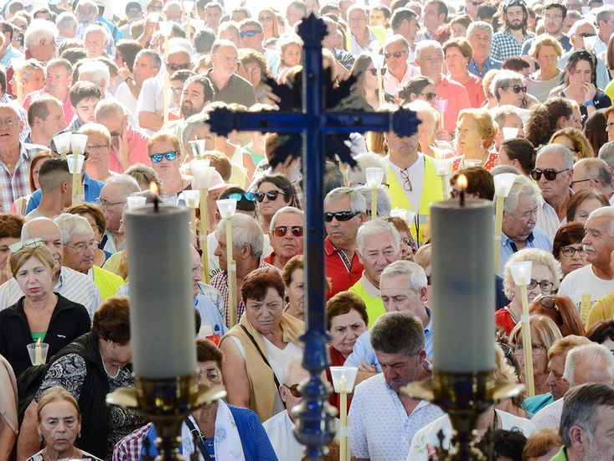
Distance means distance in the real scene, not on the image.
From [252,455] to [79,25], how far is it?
2749 centimetres

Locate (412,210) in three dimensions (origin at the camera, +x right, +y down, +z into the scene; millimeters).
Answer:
(739, -138, 17598)

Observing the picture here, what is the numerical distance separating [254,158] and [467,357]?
17.9 meters

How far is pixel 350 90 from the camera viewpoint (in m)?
4.38

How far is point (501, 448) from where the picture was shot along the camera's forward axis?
9935 mm

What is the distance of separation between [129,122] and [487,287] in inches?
765

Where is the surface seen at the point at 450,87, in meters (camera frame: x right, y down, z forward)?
(1.50, -1.49, 26.25)

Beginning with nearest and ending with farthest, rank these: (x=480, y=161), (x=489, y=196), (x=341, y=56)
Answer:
(x=489, y=196), (x=480, y=161), (x=341, y=56)

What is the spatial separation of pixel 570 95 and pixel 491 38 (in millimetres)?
5479

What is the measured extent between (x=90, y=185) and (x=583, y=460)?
904 centimetres

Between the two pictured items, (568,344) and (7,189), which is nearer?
(568,344)

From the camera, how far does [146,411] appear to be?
12.9 feet

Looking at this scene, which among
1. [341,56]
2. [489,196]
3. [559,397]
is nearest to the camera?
[559,397]

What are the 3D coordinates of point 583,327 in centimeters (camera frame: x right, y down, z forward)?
(142, 50, 1294)

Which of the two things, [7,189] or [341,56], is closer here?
[7,189]

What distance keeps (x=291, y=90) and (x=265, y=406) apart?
27.3 ft

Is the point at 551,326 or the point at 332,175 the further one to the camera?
the point at 332,175

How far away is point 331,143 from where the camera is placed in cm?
433

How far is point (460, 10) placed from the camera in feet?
134

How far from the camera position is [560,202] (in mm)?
17426

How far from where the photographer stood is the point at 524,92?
23.6m

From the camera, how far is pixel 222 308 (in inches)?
574

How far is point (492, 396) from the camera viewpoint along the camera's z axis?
398cm
